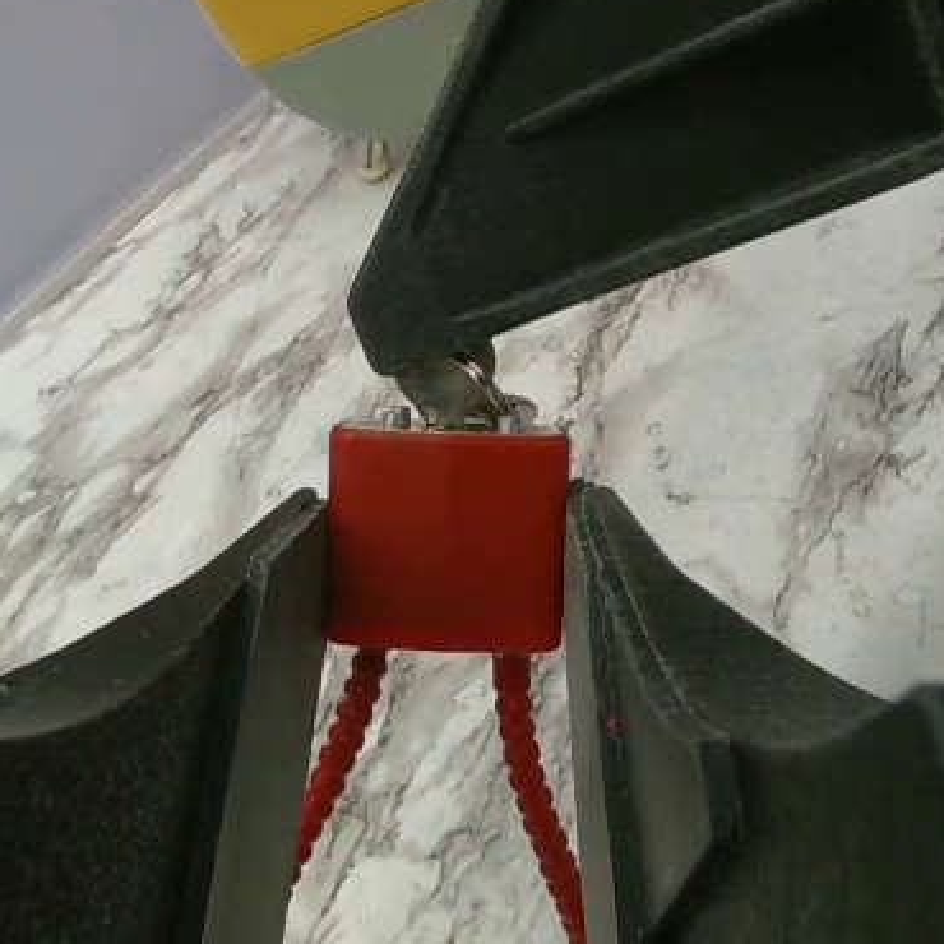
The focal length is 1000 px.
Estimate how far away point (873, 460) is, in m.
0.337
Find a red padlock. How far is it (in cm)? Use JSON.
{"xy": [447, 519], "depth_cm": 13.5}
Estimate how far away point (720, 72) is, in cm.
12.1
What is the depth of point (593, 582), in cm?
10.5
